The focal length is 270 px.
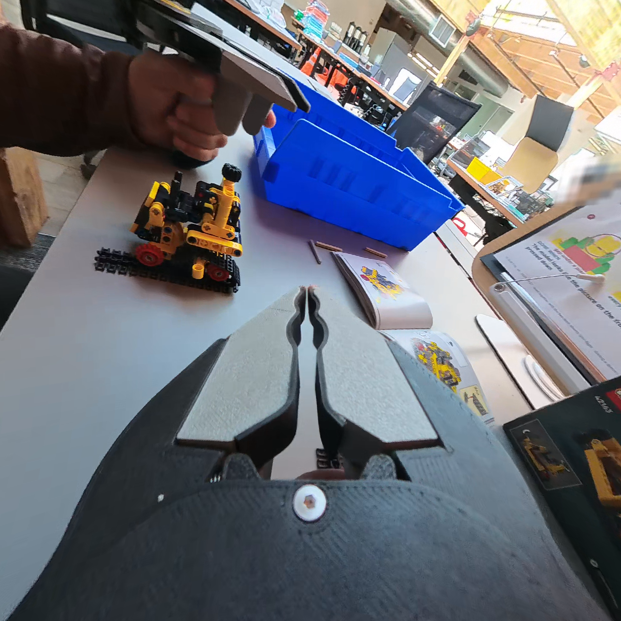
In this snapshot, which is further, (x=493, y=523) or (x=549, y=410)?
(x=549, y=410)

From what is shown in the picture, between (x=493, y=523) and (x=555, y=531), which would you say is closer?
(x=493, y=523)

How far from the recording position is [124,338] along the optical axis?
6.45 inches

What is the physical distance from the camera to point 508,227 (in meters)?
1.847

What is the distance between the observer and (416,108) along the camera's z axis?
1592mm

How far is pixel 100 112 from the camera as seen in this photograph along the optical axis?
258mm

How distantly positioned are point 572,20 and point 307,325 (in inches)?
285.34

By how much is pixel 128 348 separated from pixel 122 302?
35 millimetres

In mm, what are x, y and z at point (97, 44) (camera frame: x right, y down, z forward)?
(-855, -1061, 1105)

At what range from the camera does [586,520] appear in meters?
0.217

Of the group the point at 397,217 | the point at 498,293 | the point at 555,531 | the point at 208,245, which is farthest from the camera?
the point at 397,217

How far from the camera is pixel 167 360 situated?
167 millimetres

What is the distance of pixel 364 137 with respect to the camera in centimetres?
50.2

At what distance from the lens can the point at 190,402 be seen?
0.072 metres

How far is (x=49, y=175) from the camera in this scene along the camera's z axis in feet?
3.888

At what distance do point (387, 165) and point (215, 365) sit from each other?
34.0 centimetres

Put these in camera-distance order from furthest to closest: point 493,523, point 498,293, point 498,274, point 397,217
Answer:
point 397,217 > point 498,274 > point 498,293 > point 493,523

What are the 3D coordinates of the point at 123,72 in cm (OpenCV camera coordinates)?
(-16.9, -21.4, 24.9)

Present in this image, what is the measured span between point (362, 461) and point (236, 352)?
4.9 centimetres

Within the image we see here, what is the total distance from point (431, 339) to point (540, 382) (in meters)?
0.209

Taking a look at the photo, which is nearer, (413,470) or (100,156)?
(413,470)

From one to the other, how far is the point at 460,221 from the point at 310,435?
326.5cm

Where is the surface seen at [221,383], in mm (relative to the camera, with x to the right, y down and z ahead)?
(-26, 21, 78)
